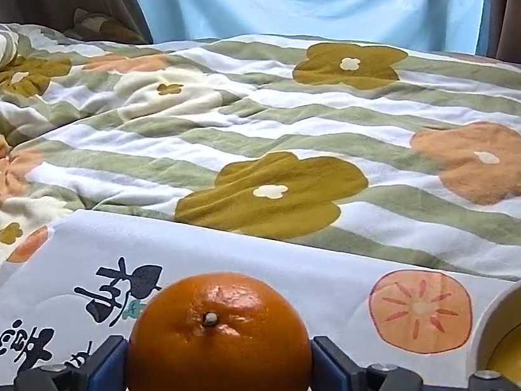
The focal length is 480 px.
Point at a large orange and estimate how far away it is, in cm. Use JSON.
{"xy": [218, 360], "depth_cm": 11.7}
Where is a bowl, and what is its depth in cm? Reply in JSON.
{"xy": [495, 312], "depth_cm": 27.0}
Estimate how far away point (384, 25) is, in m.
1.368
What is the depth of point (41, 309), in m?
0.367
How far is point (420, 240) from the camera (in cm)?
61.5
